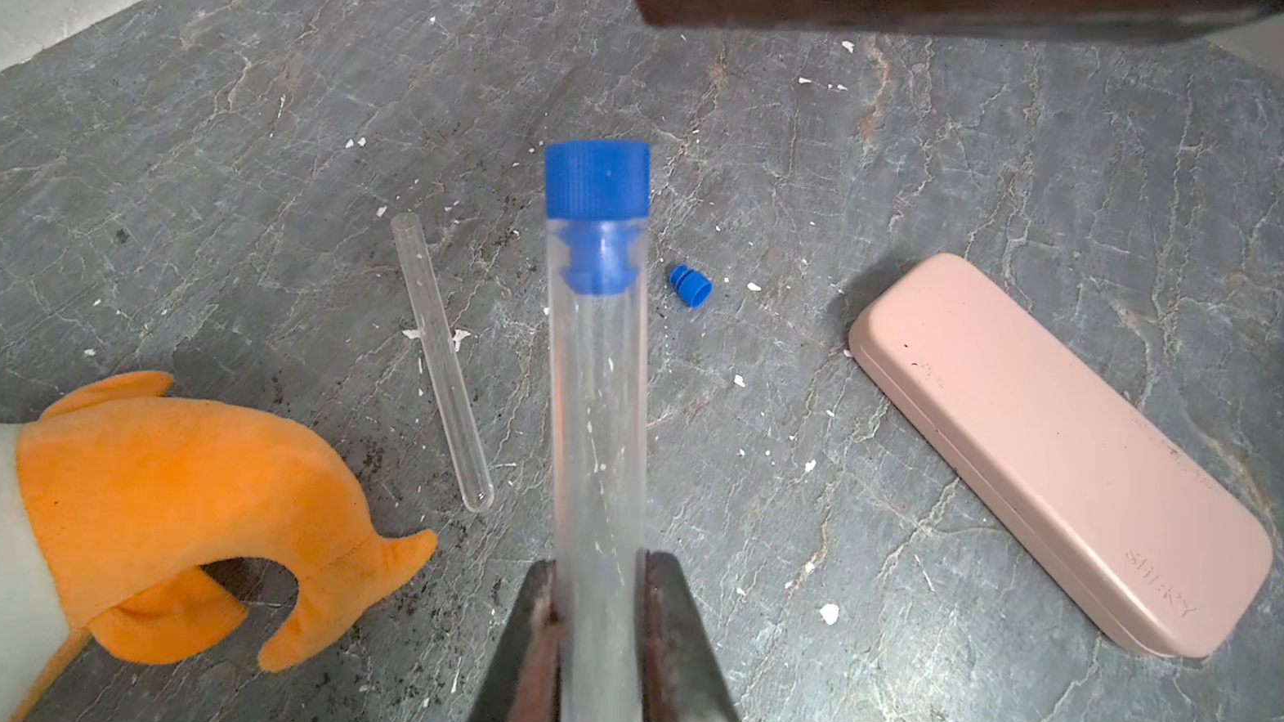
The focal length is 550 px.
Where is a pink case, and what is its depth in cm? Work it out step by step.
Location: (1141, 536)
Edge pixels: (1000, 519), (1121, 398)
Span in pixels = sqrt((1121 - 1000)^2 + (519 - 398)^2) = 171 px
Real span: about 7.2 cm
Depth = focal length * real span / span in pixels = 550 * 7.2 / 171 = 23.2 cm
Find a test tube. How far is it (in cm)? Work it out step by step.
Location: (449, 390)
Edge pixels: (403, 212), (482, 510)
Span in pixels = sqrt((482 - 403)^2 + (510 - 212)^2) = 308 px
Real span: about 15.3 cm
Depth = focal length * real span / span in pixels = 550 * 15.3 / 308 = 27.3 cm
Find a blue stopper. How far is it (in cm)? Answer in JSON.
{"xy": [689, 284], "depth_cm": 28.3}
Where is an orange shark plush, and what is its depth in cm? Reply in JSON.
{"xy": [8, 543], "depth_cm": 17.4}
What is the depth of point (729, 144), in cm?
33.9
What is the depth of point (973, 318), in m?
0.256
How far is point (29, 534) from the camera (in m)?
0.177
